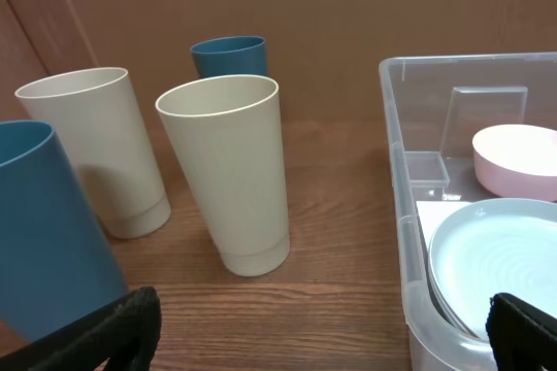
the beige cup at (241, 127) distance along gripper axis - 14.8cm
the blue cup at (59, 273) distance from viewpoint - 21.9cm
lateral correction for the blue cup at (59, 273) - left
